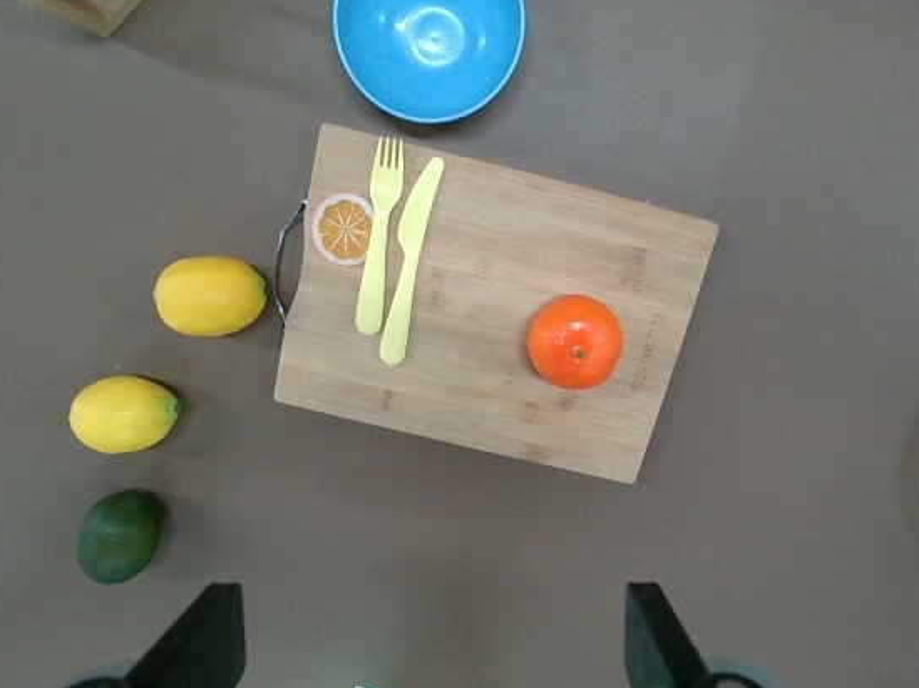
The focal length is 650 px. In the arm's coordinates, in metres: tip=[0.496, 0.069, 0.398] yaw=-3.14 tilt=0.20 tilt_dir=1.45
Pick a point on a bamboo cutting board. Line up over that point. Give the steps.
Bamboo cutting board: pixel (489, 303)
Spot straight below the gripper: (475, 293)
Gap right in the picture ~ 0.011 m
Gap up in the picture ~ -0.009 m
Picture right, in the arm's axes = (cos(yaw), sin(yaw)) = (cos(-3.14), sin(-3.14)) = (-1.000, -0.002)
Picture up, in the arm's axes = (-sin(yaw), cos(yaw)) = (0.002, -1.000)
Move = gap right * picture right + gap up * picture up = 0.011 * (-1.000, -0.002) + (-0.009) * (0.002, -1.000) = (-0.011, 0.009) m
Goal = tip + move = (0.496, 0.069) + (-0.011, 0.009) = (0.485, 0.078) m
Distance to move = sqrt((-0.011)**2 + 0.009**2) = 0.014 m
Already lined up (within 0.02 m)? 0.014 < 0.02, so yes
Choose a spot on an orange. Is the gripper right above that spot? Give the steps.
Orange: pixel (573, 342)
Spot straight below the gripper: (475, 293)
Gap right in the picture ~ 0.075 m
Gap up in the picture ~ -0.027 m
Picture right, in the arm's axes = (cos(yaw), sin(yaw)) = (cos(-3.14), sin(-3.14)) = (-1.000, -0.002)
Picture up, in the arm's axes = (-sin(yaw), cos(yaw)) = (0.002, -1.000)
Move = gap right * picture right + gap up * picture up = 0.075 * (-1.000, -0.002) + (-0.027) * (0.002, -1.000) = (-0.075, 0.027) m
Goal = tip + move = (0.496, 0.069) + (-0.075, 0.027) = (0.421, 0.096) m
Distance to move = sqrt((-0.075)**2 + 0.027**2) = 0.080 m
Lined up (within 0.02 m)? 0.080 >= 0.02, so no
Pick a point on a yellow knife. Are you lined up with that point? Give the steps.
Yellow knife: pixel (410, 261)
Spot straight below the gripper: (475, 293)
Gap right in the picture ~ -0.053 m
Gap up in the picture ~ 0.027 m
Picture right, in the arm's axes = (cos(yaw), sin(yaw)) = (cos(-3.14), sin(-3.14)) = (-1.000, -0.002)
Picture up, in the arm's axes = (-sin(yaw), cos(yaw)) = (0.002, -1.000)
Move = gap right * picture right + gap up * picture up = -0.053 * (-1.000, -0.002) + 0.027 * (0.002, -1.000) = (0.053, -0.027) m
Goal = tip + move = (0.496, 0.069) + (0.053, -0.027) = (0.549, 0.042) m
Distance to move = sqrt(0.053**2 + (-0.027)**2) = 0.059 m
Lined up (within 0.02 m)? 0.059 >= 0.02, so no
